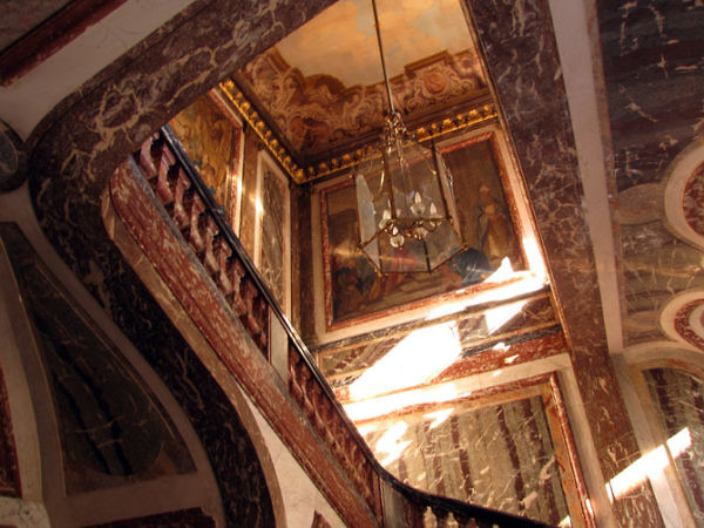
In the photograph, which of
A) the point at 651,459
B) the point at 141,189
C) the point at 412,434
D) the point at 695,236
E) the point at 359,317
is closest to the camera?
the point at 141,189

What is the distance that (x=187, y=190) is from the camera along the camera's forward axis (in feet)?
12.8

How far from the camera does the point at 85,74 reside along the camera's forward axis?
9.86ft

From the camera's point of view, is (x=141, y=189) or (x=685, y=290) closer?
(x=141, y=189)

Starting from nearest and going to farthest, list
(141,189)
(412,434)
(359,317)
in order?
(141,189)
(412,434)
(359,317)

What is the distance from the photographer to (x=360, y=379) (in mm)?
7664

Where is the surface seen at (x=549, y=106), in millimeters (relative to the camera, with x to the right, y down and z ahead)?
(1201, -959, 3990)

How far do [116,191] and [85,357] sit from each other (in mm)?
1176

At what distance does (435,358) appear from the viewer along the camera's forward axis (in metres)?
7.49

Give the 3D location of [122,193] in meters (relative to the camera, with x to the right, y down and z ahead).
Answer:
(-1.16, -0.36, 3.31)

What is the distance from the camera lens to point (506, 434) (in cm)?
670

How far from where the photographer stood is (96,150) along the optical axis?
122 inches

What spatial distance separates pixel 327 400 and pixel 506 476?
2.57 meters

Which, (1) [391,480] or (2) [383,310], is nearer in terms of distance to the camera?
(1) [391,480]

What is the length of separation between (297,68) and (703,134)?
619 cm

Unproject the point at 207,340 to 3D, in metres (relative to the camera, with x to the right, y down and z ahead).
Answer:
(-0.81, 0.43, 3.68)

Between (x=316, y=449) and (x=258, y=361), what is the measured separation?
82 centimetres

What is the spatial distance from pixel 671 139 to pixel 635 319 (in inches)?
92.2

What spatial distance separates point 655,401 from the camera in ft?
20.9

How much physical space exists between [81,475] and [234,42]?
2.93m

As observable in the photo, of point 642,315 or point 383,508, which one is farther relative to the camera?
point 642,315

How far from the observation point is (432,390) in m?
7.26

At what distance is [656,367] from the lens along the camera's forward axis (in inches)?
259
